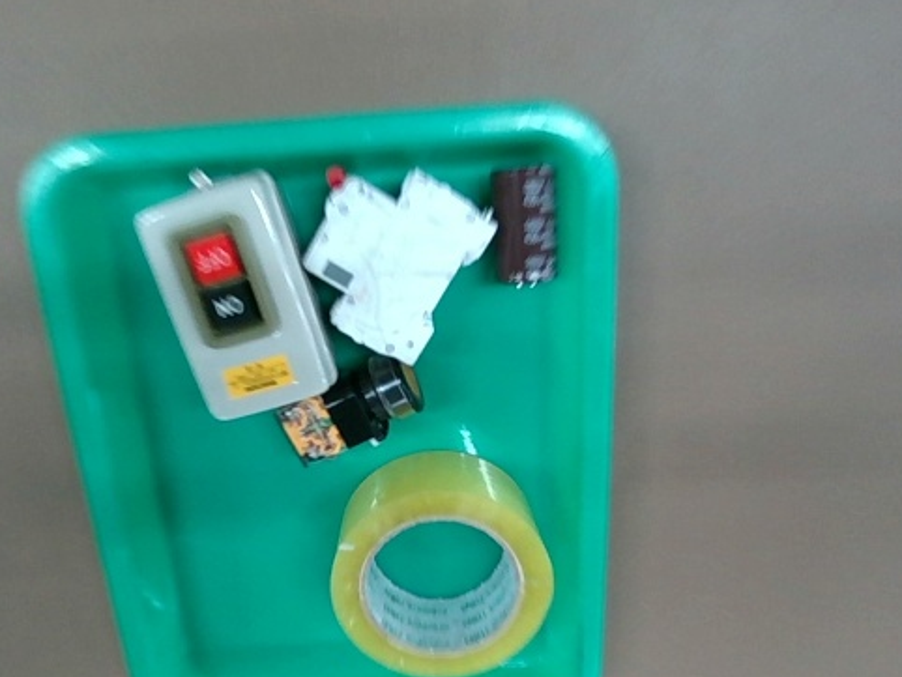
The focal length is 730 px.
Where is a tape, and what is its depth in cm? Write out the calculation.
Position in the image: (453, 636)
Edge pixels: (400, 459), (472, 674)
Size in pixels = √((472 − 400)² + (674 − 459)²) = 227 px
Physical size ≈ 11.9 cm
Distance = focal length × physical size ÷ size in pixels = 730 × 11.9 ÷ 227 = 38.3 cm
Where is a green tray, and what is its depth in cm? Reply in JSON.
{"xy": [216, 528], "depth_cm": 40.4}
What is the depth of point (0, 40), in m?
0.318
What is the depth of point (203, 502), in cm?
39.8
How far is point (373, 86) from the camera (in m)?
0.324
